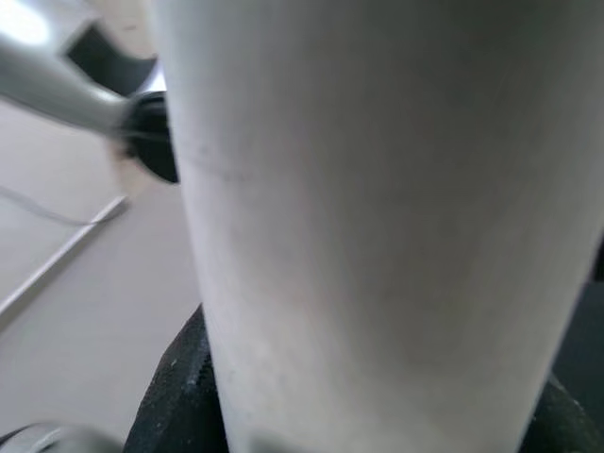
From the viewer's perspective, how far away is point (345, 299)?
0.052 meters

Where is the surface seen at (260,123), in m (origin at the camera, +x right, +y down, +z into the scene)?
(-0.005, -0.012, 0.048)

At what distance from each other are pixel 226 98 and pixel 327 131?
1.4cm

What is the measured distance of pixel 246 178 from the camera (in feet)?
0.168

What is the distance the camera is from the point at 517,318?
54 mm

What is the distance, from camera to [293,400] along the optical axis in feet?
0.199

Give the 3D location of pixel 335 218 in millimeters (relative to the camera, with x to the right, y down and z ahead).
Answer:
(4, 0, 49)

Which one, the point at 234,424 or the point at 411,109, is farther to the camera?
the point at 234,424

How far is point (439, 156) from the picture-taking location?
4.5cm

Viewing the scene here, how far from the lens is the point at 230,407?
2.50 inches

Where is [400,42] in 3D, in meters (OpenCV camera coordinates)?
(0.010, -0.019, 0.041)

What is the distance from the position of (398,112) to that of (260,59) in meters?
0.017

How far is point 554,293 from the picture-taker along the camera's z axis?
0.181ft

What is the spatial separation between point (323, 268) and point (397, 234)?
11mm

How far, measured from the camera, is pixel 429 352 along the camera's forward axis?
0.176 ft

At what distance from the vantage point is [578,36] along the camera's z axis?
0.131 feet

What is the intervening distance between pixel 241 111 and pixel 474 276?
0.120 ft
